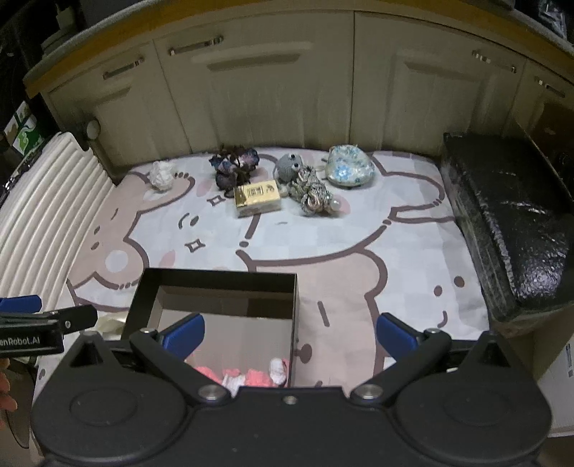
3D dist the black open box located at (x=215, y=280) to the surface at (x=438, y=169) ... 466 mm
3D dist the surface at (x=346, y=245) to the floral pouch located at (x=349, y=171) ... 142 mm
3D dist the black foil-covered block located at (x=509, y=223) to the pink crocheted doll located at (x=247, y=377) ... 399 mm
3D dist the grey knitted toy located at (x=288, y=166) to the gold box located at (x=256, y=198) ... 81 mm
3D dist the white fluffy ball located at (x=161, y=174) to the surface at (x=177, y=151) ... 111 mm
3D dist the surface at (x=472, y=317) to the surface at (x=467, y=311) ... 12 mm
the gold box located at (x=256, y=198) range from camera ... 413 mm
